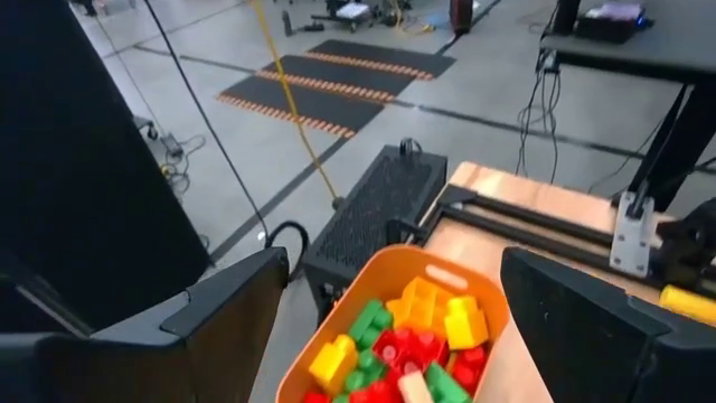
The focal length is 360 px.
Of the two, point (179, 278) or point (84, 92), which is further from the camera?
point (179, 278)

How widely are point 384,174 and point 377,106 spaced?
1.554 meters

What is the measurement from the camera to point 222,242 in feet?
6.127

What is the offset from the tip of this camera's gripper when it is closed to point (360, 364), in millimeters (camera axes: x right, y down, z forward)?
(-10, 176, 334)

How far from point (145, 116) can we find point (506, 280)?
11.263ft

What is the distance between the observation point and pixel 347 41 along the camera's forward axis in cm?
363.1

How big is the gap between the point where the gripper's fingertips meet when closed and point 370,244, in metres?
0.921

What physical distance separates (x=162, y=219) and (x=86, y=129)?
440 mm

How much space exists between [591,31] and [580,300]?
3.558 feet

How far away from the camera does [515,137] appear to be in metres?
2.236

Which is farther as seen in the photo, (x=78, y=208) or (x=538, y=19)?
(x=538, y=19)

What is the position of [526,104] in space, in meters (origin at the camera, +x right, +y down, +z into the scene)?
(1.136, -0.691, 2.477)

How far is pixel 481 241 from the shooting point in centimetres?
65.1

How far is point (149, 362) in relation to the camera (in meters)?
0.049

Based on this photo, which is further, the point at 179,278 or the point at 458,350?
the point at 179,278

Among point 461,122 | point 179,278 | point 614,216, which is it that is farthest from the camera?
point 461,122

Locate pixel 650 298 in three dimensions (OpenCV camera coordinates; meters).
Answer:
(0.436, 0.140, 0.540)

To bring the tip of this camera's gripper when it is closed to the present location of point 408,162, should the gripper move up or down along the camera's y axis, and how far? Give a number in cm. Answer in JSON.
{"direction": "up", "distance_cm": 16.8}

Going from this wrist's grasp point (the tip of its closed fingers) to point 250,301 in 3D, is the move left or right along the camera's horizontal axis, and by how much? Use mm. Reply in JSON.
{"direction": "left", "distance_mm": 35}

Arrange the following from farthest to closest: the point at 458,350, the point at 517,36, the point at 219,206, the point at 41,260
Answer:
the point at 517,36
the point at 219,206
the point at 41,260
the point at 458,350

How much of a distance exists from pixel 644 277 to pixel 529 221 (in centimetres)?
18.6

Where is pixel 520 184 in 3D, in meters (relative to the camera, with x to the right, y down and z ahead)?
(0.328, -0.043, 0.742)

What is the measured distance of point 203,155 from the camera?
2483mm

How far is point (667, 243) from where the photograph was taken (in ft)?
1.686

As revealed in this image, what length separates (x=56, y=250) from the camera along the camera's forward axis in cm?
104.9

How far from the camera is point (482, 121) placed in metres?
2.392

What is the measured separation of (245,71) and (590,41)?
3145mm
